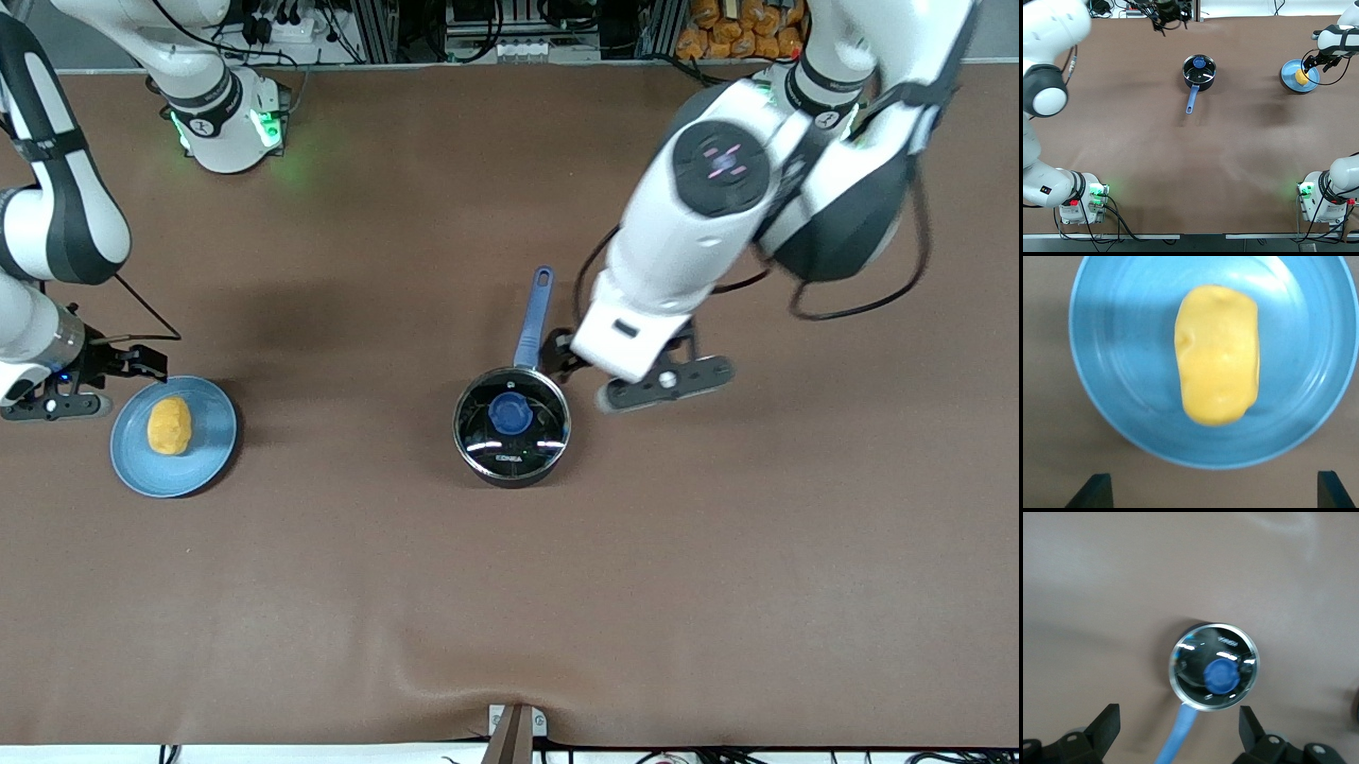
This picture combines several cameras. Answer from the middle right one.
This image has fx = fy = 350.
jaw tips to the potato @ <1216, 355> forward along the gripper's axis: 5.2 cm
